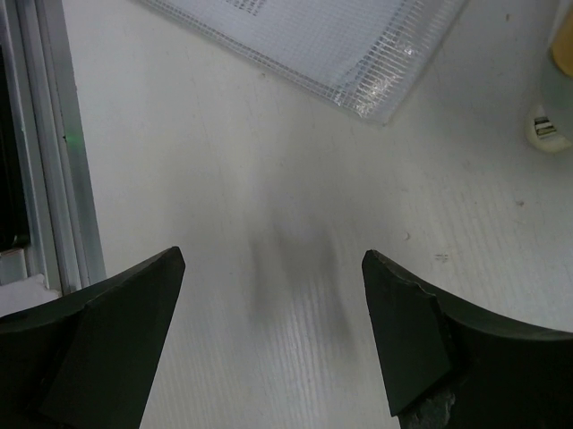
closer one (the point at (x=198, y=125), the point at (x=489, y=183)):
The point at (x=489, y=183)
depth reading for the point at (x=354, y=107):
0.190 m
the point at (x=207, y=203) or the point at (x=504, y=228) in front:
The point at (x=504, y=228)
